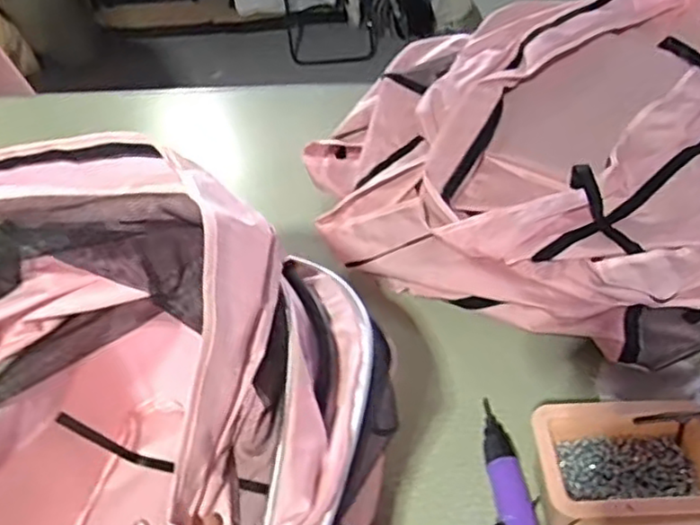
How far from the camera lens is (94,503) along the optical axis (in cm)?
77.2

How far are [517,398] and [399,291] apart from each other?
0.231m

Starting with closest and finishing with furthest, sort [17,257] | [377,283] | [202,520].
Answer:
1. [202,520]
2. [17,257]
3. [377,283]

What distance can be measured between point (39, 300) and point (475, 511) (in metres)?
0.502

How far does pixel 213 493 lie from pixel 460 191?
645 millimetres

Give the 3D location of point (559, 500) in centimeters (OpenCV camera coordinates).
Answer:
(21.3, 24.2, 66.7)

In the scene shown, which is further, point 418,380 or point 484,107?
point 484,107

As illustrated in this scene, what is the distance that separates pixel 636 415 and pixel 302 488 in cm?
45.6

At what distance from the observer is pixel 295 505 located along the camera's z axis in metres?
0.462

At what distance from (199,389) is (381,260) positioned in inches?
21.98

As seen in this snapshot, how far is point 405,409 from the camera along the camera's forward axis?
860mm

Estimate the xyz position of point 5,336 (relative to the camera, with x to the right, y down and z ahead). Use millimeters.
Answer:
(-310, 69, 653)

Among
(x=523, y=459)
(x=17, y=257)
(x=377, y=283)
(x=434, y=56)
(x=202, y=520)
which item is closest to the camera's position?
(x=202, y=520)

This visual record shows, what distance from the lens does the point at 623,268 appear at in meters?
0.843

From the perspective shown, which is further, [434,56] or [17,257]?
[434,56]

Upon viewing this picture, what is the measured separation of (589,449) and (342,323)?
362 millimetres

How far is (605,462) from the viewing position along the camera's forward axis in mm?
753

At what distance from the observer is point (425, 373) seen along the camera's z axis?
0.914 meters

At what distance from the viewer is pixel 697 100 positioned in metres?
1.011

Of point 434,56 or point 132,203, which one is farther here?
point 434,56

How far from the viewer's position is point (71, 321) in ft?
2.196

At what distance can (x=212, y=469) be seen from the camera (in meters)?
0.469

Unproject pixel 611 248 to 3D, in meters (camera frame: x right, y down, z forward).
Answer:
(0.339, -0.019, 0.870)
